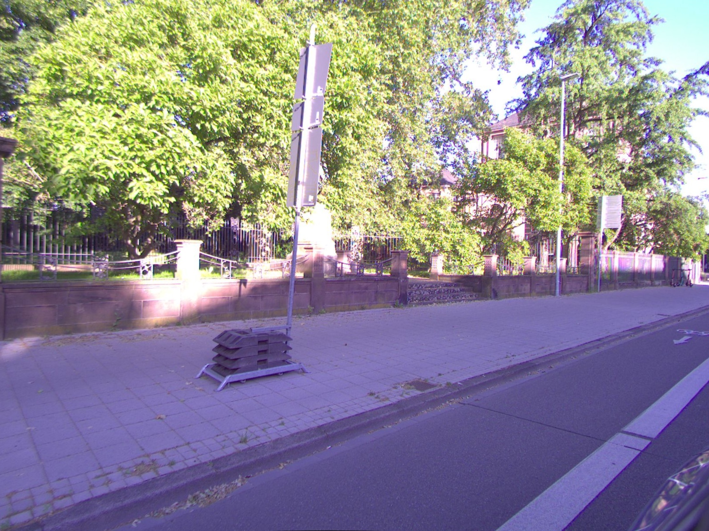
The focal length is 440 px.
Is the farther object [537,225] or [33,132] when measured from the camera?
[537,225]

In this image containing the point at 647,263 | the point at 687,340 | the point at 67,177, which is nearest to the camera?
the point at 67,177

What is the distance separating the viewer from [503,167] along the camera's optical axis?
1837 centimetres

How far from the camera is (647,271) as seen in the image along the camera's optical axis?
2825cm

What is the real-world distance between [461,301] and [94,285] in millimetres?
10050

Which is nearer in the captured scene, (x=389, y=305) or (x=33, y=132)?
(x=33, y=132)

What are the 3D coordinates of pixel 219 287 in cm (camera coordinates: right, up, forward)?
(-257, -41, 823)

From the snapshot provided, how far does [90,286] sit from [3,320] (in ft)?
3.86

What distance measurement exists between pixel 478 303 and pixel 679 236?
105ft

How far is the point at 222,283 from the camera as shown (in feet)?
27.0

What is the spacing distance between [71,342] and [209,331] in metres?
1.96

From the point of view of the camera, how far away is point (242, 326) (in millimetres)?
7785

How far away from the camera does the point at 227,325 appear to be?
7.75 meters

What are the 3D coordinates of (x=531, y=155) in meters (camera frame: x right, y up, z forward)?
(7.32, 4.40, 18.70)

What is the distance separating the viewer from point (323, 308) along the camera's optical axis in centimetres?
999

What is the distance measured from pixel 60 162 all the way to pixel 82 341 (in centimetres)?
238

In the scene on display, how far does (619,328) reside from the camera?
9.80 m

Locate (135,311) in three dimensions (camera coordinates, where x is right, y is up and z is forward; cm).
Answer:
(-368, -75, 720)

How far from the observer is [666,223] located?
38735mm

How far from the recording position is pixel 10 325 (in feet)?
19.6

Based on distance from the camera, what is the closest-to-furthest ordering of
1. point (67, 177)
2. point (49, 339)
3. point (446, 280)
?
point (67, 177) < point (49, 339) < point (446, 280)

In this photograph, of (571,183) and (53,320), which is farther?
(571,183)

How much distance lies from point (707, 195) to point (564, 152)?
21695mm
